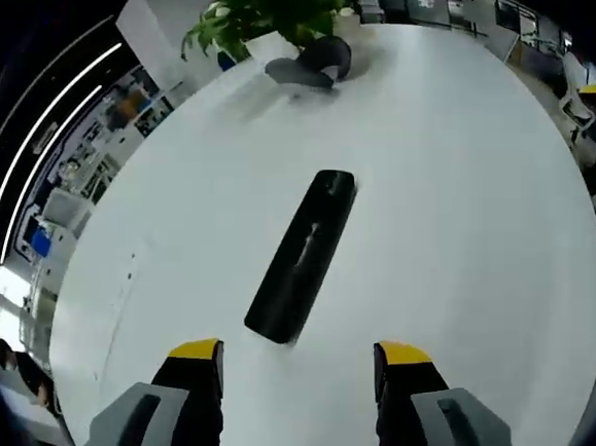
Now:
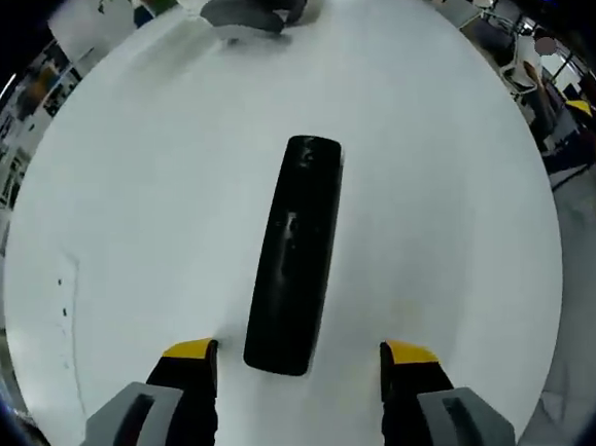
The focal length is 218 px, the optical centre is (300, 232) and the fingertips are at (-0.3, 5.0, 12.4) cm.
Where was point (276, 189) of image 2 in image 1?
[298, 210]
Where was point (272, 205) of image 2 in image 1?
[292, 221]
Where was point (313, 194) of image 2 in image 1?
[325, 210]
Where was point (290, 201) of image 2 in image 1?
[307, 214]
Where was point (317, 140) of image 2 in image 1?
[336, 171]
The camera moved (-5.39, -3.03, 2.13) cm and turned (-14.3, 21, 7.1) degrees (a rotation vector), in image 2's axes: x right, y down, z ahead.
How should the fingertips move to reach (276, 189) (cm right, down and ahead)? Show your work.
Match in image 1: (298, 210)
Lens distortion: small
Without the rotation = (298, 210) rotated by (14.3, -21, -7.1) degrees = (204, 154)
Disparity in x = 204 - 276 = -72 px
Pixels from centre = 204 - 300 = -96 px
Depth = (focal length * move right - pixels from centre * move ahead) / disparity = (218 * (-5.39) - (-96) * 2.13) / (-72) = (-1175.02 - (-204.48)) / (-72) = -970.54 / (-72) = 13.5 cm
Right of the camera = (x - centre x) * depth / focal length = (276 - 300) * 13.5 / 218 = -1.5 cm
Down from the camera = (y - centre y) * depth / focal length = (189 - 232) * 13.5 / 218 = -2.7 cm
Offset = (right, down, depth) - fingertips = (-1.5, -2.7, 13.5) - (-0.3, 5.0, 12.4) = (-1.2, -7.7, 1.1) cm
If I closed now, would that point be between the fingertips? no
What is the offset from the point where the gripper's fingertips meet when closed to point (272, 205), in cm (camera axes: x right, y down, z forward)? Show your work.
Match in image 1: (292, 221)
Lens distortion: small
Without the rotation = (292, 221) rotated by (14.3, -21, -7.1) degrees = (199, 167)
Disparity in x = 199 - 272 = -73 px
Pixels from centre = 199 - 300 = -101 px
Depth = (focal length * move right - pixels from centre * move ahead) / disparity = (218 * (-5.39) - (-101) * 2.13) / (-73) = (-1175.02 - (-215.13)) / (-73) = -959.89 / (-73) = 13.1 cm
Right of the camera = (x - centre x) * depth / focal length = (272 - 300) * 13.1 / 218 = -1.7 cm
Down from the camera = (y - centre y) * depth / focal length = (205 - 232) * 13.1 / 218 = -1.6 cm
Offset = (right, down, depth) - fingertips = (-1.7, -1.6, 13.1) - (-0.3, 5.0, 12.4) = (-1.4, -6.6, 0.7) cm
If I closed now, would that point be between the fingertips? no
